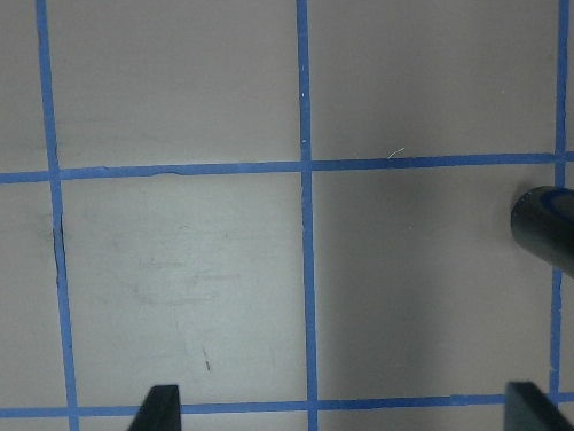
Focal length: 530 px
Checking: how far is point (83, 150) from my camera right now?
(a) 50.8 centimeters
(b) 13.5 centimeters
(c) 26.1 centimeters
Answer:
(a) 50.8 centimeters
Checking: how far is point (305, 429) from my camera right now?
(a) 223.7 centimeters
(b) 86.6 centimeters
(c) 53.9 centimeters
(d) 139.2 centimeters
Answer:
(c) 53.9 centimeters
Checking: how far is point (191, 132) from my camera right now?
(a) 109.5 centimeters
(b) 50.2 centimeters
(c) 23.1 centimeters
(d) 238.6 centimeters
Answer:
(b) 50.2 centimeters
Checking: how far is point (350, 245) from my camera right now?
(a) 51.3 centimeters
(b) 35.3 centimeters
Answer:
(a) 51.3 centimeters
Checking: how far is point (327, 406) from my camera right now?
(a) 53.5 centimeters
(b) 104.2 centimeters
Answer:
(a) 53.5 centimeters
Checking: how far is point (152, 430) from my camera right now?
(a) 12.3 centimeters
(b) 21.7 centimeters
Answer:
(a) 12.3 centimeters
